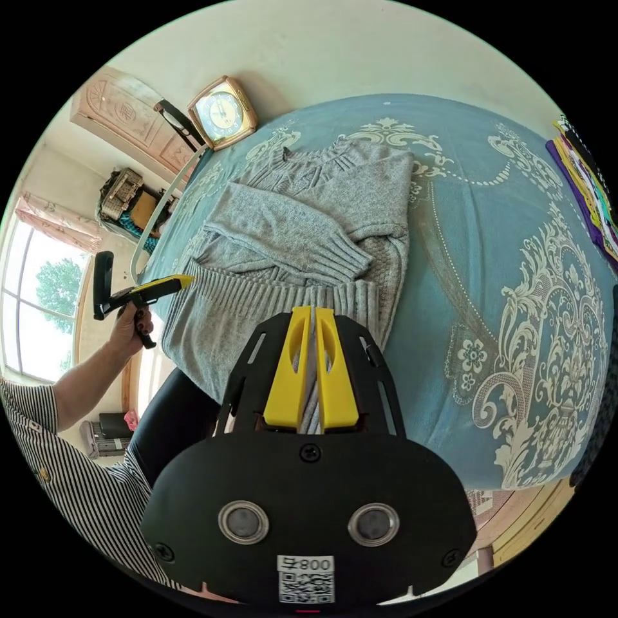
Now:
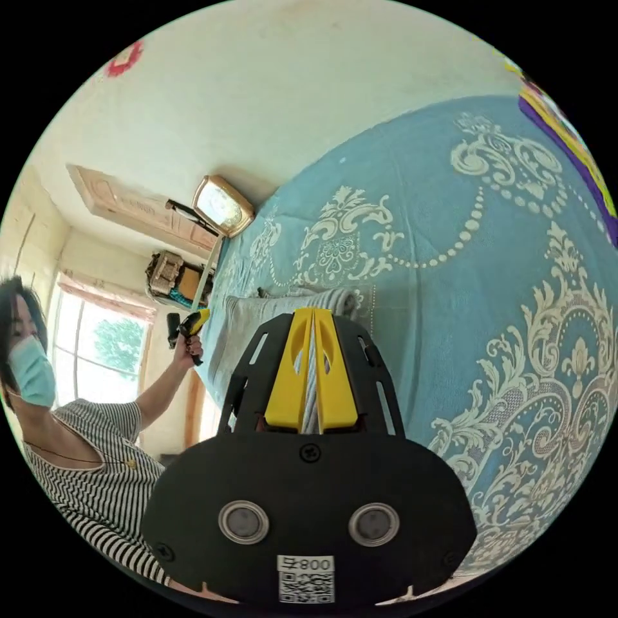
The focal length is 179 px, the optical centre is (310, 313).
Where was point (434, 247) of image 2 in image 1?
[479, 176]
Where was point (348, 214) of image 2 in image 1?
[395, 135]
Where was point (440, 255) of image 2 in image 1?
[483, 182]
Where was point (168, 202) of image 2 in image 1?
[159, 103]
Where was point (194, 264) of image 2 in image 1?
[153, 189]
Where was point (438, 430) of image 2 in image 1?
[507, 299]
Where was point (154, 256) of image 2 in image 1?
[114, 174]
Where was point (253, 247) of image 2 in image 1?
[252, 152]
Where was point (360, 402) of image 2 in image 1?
on the gripper
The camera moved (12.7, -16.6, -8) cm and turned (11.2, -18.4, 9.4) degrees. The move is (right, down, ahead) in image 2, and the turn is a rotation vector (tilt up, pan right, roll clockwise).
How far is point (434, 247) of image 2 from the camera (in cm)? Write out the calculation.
Match in image 1: (479, 176)
Lens distortion: too large to triangulate
Depth ≈ 19.8 cm
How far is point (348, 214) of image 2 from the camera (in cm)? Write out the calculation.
Match in image 1: (395, 135)
Lens distortion: too large to triangulate
Depth ≈ 33.8 cm
